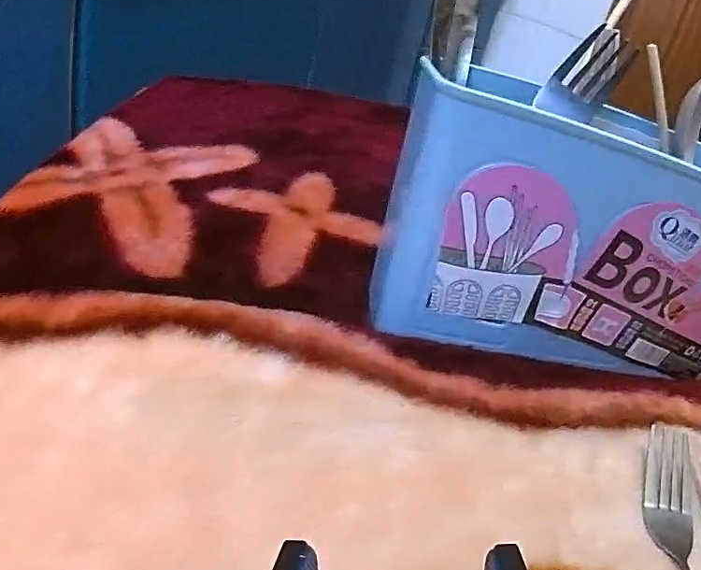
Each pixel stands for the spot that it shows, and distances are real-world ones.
Now find how far point 83,92 is from point 211,513.
0.644 m
Camera-to-point 393,292 range?
0.242 m
What's the z-distance of point 297,113 from the camera?
0.446 m
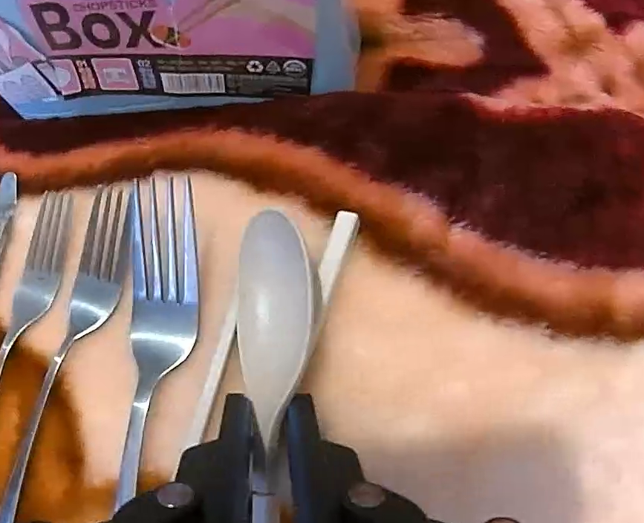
Now find how far point 630,145 is from point 581,304.
0.072 m
Camera-to-point 223,385 range?
0.132 m
What's the z-distance of point 581,304 from the camera?
0.126 m
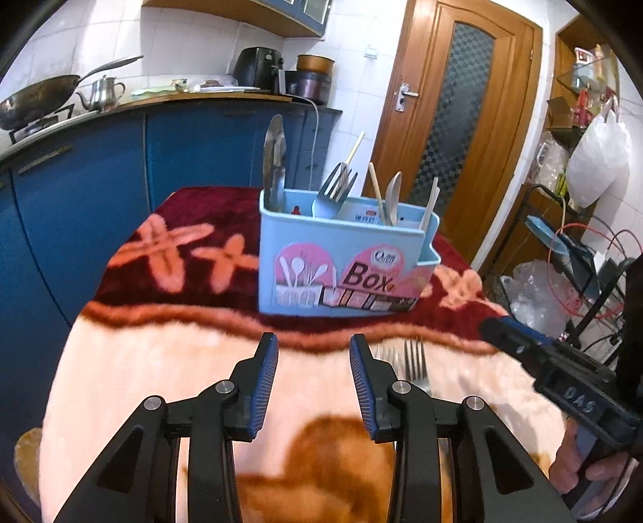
Now find how far point 395,169 is from point 353,396.
1.407 m
Camera-to-point 412,83 range?
0.979 m
What's the z-distance of point 238,258 from the camera?
0.298 m
